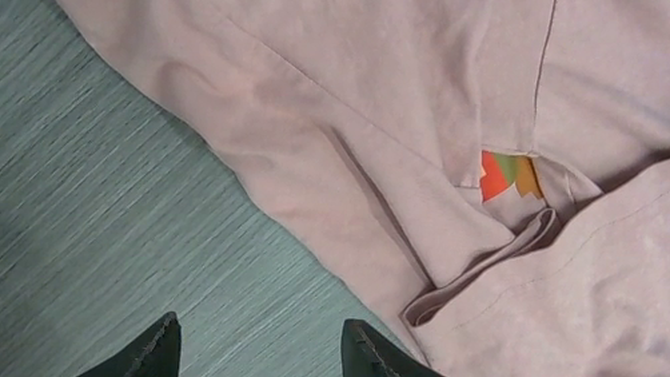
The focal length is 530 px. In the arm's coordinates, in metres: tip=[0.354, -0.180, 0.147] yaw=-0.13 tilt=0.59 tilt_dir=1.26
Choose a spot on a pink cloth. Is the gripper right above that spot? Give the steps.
Pink cloth: pixel (350, 70)
Where the gripper would land: (236, 222)
Gap right in the picture ≈ 0.049 m
Gap up in the picture ≈ 0.074 m
Picture right, in the arm's axes = (cos(yaw), sin(yaw)) = (cos(-0.13), sin(-0.13)) = (0.992, -0.130)
Picture up, in the arm's axes = (-sin(yaw), cos(yaw)) = (0.130, 0.992)
Move = gap right * picture right + gap up * picture up = 0.049 * (0.992, -0.130) + 0.074 * (0.130, 0.992) = (0.058, 0.067) m
New position = tip + move = (0.354, -0.180) + (0.058, 0.067) = (0.412, -0.113) m
Length of the move = sqrt(0.058^2 + 0.067^2) = 0.089 m
Lined up (within 0.02 m)? 0.089 >= 0.02, so no
